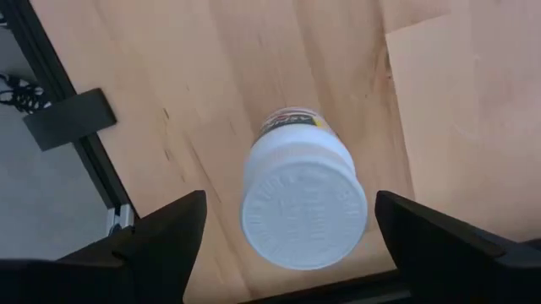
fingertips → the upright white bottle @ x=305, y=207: 2 cm.
